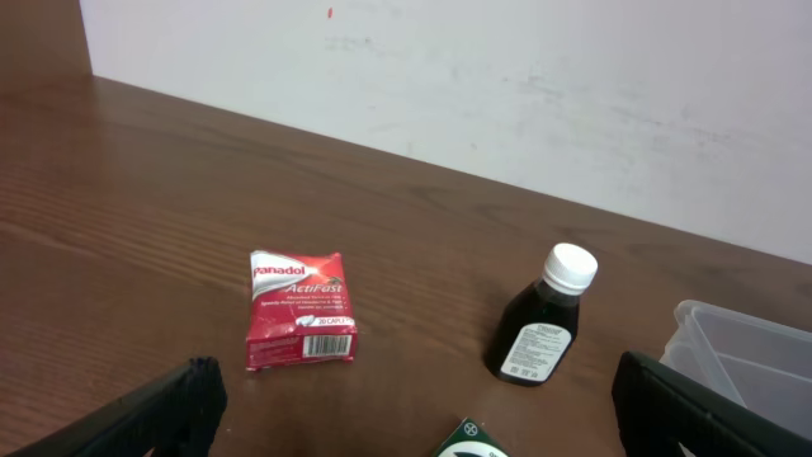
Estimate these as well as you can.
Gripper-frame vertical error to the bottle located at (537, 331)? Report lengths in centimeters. 11.1cm down
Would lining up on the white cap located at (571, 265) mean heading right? yes
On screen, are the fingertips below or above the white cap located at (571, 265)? below
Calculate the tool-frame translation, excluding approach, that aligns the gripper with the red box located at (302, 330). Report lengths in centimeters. 6.8cm left; 10.3cm down
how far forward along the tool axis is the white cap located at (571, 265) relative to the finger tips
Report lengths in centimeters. 14.8cm
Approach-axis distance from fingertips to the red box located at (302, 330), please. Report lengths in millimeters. 138mm
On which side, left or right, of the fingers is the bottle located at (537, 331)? right
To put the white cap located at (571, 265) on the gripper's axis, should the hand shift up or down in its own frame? down
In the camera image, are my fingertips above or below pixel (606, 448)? above
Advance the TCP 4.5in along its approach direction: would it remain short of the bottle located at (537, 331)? yes
